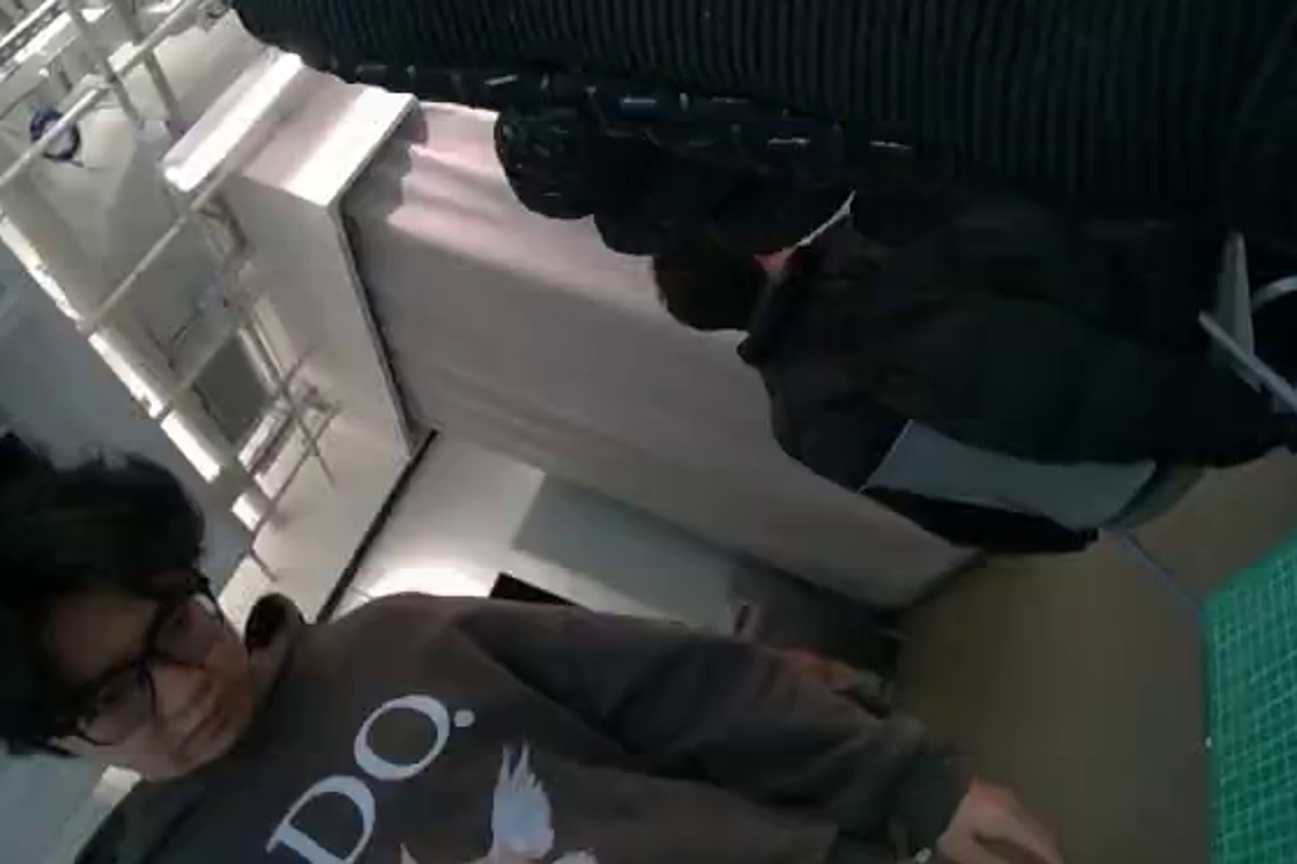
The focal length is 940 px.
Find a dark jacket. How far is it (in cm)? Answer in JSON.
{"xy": [1028, 331], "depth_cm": 108.8}
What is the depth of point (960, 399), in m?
1.11
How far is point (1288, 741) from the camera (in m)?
0.41
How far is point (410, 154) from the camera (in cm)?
328.5
